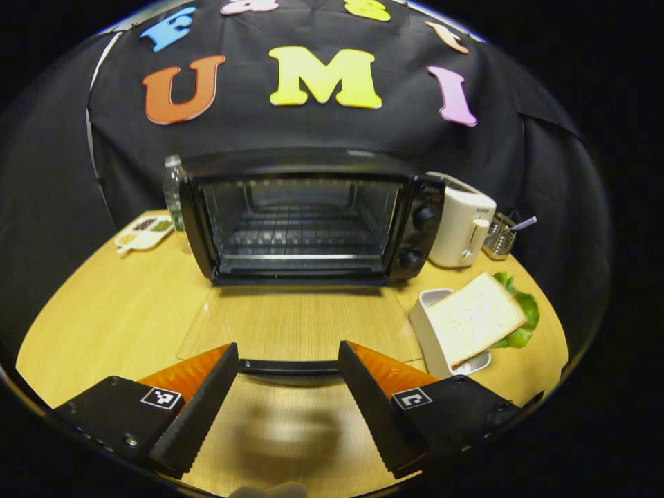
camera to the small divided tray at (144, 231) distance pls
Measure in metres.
0.364 metres

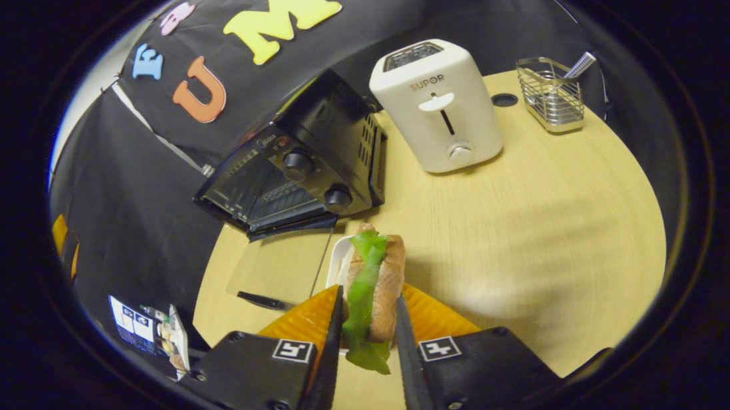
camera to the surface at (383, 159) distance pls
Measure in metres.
0.376 metres

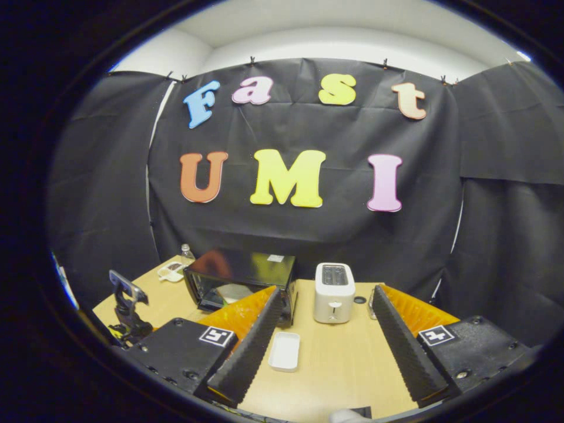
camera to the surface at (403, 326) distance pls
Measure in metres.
0.066 metres

